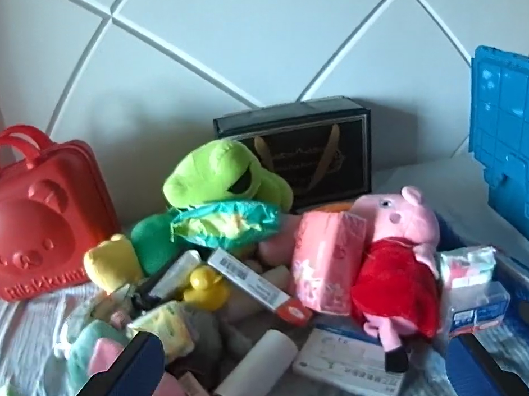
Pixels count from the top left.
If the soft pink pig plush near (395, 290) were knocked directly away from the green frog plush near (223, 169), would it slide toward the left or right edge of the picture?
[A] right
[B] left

[A]

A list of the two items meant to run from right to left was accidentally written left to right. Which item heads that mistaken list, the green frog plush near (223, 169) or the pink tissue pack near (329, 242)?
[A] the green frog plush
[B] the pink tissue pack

[A]

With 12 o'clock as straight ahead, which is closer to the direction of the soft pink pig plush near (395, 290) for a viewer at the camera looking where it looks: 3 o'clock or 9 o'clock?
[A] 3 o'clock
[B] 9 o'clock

[A]

